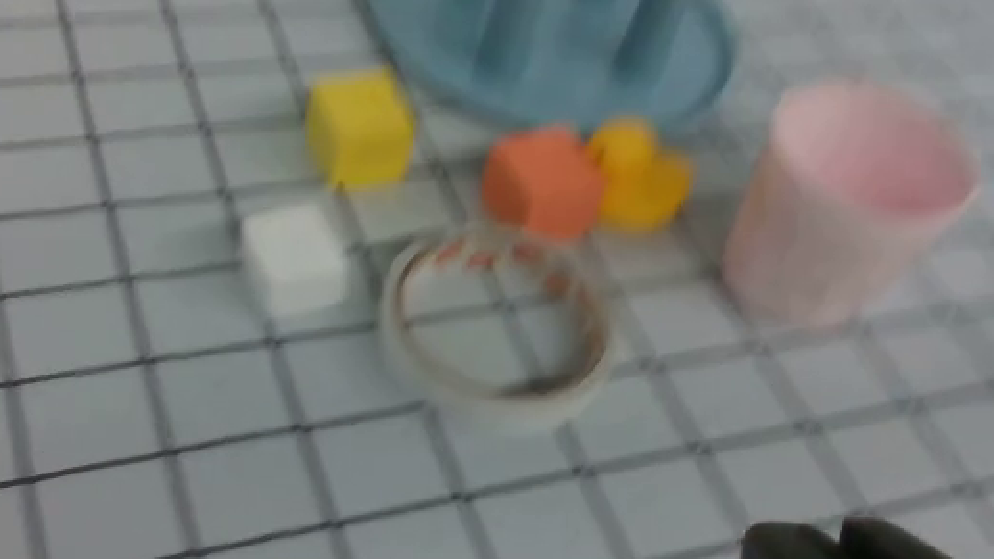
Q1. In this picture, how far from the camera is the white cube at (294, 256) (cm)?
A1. 43.8 centimeters

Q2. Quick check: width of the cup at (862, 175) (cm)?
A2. 7.0 centimeters

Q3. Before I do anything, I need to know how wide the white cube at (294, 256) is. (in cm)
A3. 3.8 centimeters

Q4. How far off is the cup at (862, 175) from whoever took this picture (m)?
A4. 0.480 meters

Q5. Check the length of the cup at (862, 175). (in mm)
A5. 100 millimeters

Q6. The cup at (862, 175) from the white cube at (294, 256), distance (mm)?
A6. 235 millimeters

